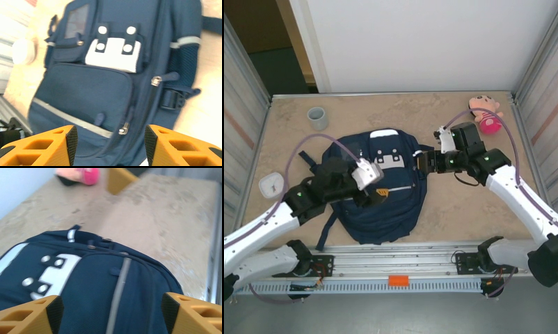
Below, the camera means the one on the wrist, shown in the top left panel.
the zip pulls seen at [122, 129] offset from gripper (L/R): right: 1.3 cm
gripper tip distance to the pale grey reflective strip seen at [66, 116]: 17.1 cm
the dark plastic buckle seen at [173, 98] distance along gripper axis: 10.9 cm
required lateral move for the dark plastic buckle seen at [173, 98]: right
